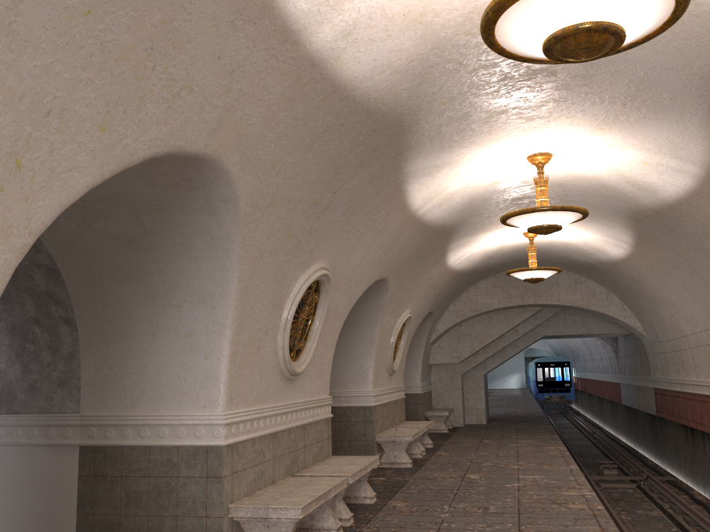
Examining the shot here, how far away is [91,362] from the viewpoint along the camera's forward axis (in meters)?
5.85

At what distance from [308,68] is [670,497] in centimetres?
1196

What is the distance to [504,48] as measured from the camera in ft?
12.4

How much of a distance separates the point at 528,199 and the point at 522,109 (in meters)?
3.84

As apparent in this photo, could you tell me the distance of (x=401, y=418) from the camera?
1399 centimetres

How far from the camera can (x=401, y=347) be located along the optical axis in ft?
44.1

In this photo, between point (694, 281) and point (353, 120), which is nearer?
point (353, 120)

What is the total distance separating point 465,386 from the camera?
19.8m

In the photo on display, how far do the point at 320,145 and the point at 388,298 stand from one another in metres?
5.78

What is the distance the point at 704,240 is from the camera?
362 inches

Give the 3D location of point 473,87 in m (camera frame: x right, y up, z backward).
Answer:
(1.03, 1.54, -5.97)

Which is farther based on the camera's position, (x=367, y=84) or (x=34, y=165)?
(x=367, y=84)

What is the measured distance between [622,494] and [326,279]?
10430 mm

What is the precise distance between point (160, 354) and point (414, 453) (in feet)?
24.8

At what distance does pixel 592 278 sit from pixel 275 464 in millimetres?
12078

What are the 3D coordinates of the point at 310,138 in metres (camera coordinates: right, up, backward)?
(-0.33, 0.96, -5.19)

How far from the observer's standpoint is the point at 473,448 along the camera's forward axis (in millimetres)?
13548

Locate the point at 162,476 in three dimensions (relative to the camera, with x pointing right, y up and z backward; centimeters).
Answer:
(-154, -169, -558)

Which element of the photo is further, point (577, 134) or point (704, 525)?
point (704, 525)

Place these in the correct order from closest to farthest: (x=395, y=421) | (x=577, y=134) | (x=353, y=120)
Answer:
1. (x=353, y=120)
2. (x=577, y=134)
3. (x=395, y=421)

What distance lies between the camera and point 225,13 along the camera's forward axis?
350 cm

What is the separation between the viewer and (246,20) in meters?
3.65

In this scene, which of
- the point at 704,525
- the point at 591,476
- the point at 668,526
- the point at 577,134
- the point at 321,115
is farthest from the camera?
the point at 591,476
